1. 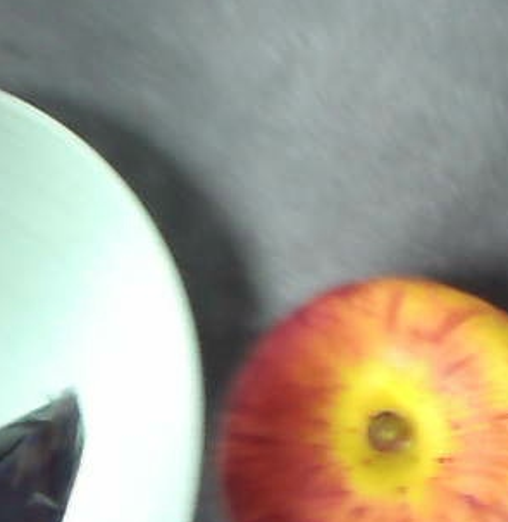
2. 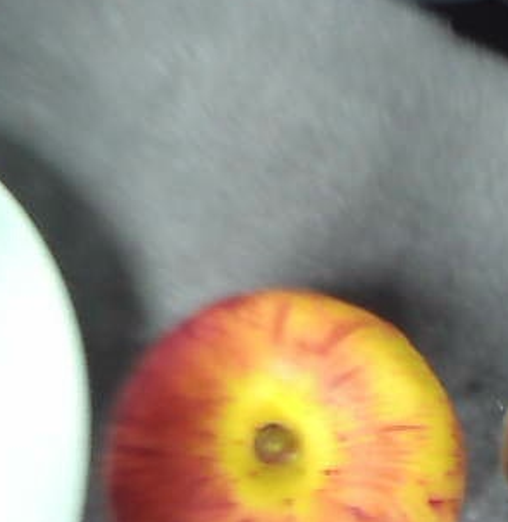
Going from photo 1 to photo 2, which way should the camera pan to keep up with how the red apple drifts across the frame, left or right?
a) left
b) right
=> a)
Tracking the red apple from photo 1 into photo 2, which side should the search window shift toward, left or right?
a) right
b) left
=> b)
